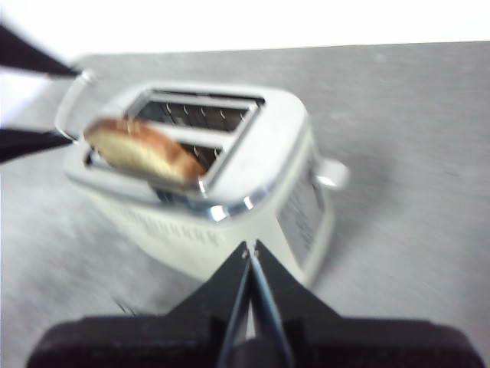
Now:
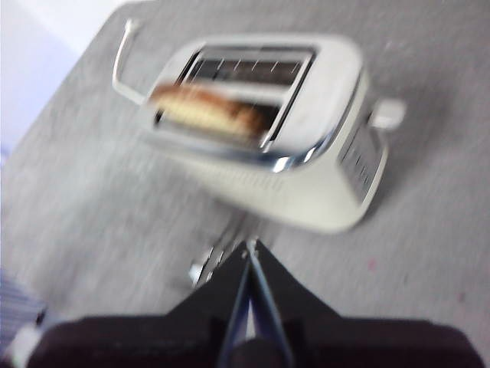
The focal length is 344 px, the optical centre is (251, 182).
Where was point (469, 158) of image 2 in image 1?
[411, 225]
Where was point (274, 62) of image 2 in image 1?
[219, 108]
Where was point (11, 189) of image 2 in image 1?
out of view
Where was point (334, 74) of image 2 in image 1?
[278, 125]
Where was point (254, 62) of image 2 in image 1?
[199, 107]
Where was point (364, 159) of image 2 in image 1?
[308, 217]
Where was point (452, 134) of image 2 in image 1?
[393, 201]
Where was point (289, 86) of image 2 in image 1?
[234, 132]
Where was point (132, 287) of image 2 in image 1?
hidden
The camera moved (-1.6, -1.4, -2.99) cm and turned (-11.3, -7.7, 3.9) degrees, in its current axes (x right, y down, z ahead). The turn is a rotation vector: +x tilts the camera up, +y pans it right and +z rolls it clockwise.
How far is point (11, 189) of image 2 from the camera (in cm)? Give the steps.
Same point in image 1: out of view, so can't triangulate
Depth by eye ~ 84.0 cm
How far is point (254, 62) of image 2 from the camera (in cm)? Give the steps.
Same point in image 1: (199, 107)
Lens distortion: small
Corrected for the turn = (199, 107) rotated by (11.3, 7.7, -3.9) degrees = (236, 36)
Parallax in y = 36 - 62 = -26 px
Pixels from centre = 36 - 182 = -146 px
Depth = (focal length * move down - pixels from centre * move ahead) / parallax = (344 * (-1.4) - (-146) * (-2.99)) / (-26) = (-481.6 - 436.54) / (-26) = -918.14 / (-26) = 35.3 cm
